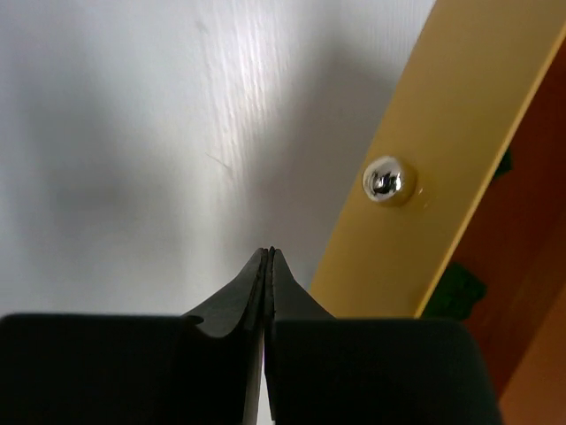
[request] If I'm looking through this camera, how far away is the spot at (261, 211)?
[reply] approximately 0.283 meters
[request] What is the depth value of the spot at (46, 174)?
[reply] approximately 0.231 meters
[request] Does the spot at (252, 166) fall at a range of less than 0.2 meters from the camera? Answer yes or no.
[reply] no
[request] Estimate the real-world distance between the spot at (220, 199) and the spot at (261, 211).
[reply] approximately 0.035 meters
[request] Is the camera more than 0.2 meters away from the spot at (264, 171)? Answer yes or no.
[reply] yes
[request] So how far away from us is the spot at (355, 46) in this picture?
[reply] approximately 0.263 meters
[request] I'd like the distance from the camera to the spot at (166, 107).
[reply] approximately 0.239 meters
